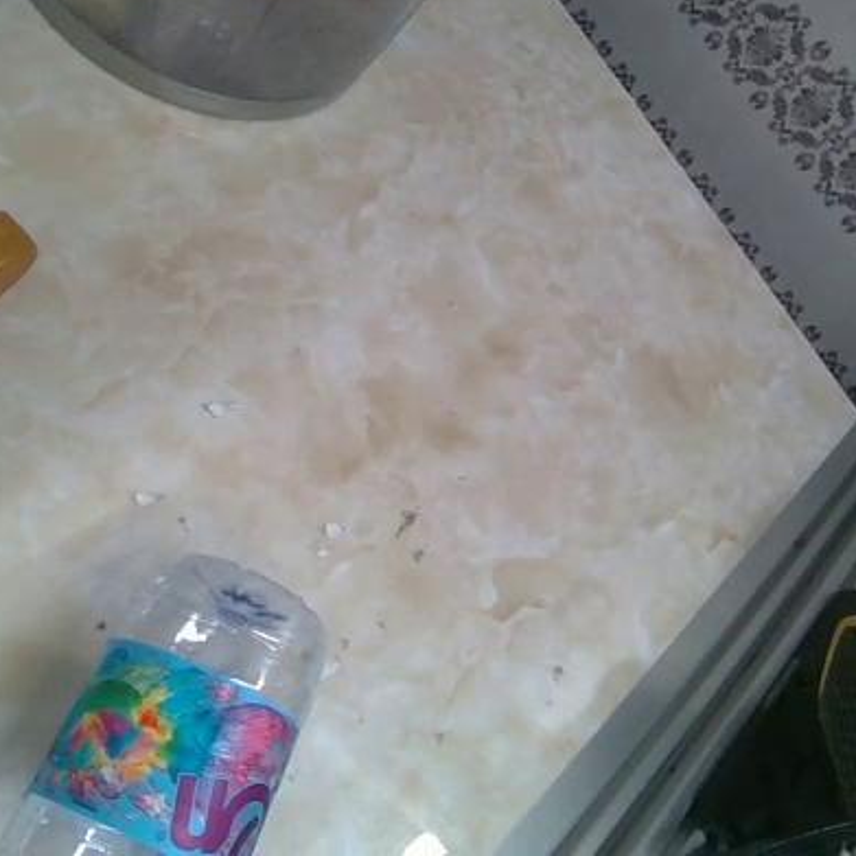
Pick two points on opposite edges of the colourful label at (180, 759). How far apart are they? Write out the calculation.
Physical size ≈ 6.4 cm
Edge pixels: (73, 708), (267, 800)
Apparent size = √((267 − 73)² + (800 − 708)²) = 215 px
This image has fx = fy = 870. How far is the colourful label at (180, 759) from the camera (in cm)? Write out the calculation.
Depth = focal length × physical size ÷ apparent size = 870 × 6.4 ÷ 215 = 25.9 cm
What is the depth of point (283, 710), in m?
0.263
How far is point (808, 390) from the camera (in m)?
0.603
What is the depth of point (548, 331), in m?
0.499
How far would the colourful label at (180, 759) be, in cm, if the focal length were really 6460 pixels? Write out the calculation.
Depth = focal length × physical size ÷ apparent size = 6460 × 6.4 ÷ 215 = 192.3 cm
